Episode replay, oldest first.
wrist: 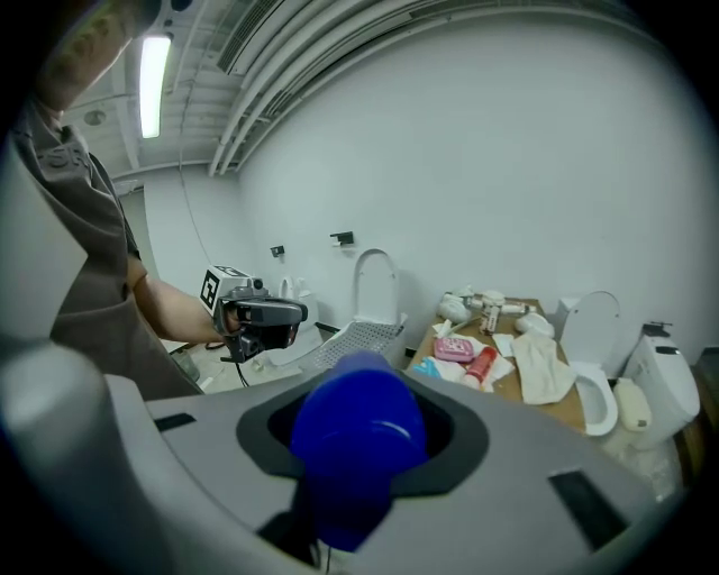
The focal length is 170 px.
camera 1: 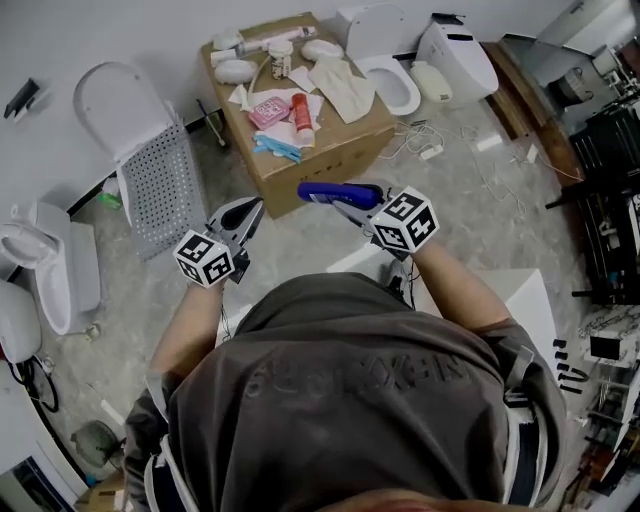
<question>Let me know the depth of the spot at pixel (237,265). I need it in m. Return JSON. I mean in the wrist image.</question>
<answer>{"value_m": 2.4}</answer>
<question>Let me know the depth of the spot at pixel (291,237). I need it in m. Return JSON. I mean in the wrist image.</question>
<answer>{"value_m": 1.8}</answer>
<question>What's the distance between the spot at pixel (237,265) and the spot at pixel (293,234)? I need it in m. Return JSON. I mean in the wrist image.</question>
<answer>{"value_m": 1.4}</answer>
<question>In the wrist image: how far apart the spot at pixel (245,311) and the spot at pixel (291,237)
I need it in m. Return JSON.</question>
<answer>{"value_m": 1.8}</answer>
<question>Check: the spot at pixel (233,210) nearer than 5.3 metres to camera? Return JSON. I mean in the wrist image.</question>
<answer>{"value": true}</answer>
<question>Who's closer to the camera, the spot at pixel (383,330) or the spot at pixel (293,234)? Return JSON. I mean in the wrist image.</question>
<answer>{"value": "spot at pixel (383,330)"}</answer>
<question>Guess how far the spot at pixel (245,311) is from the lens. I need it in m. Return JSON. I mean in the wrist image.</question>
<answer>{"value_m": 0.2}</answer>
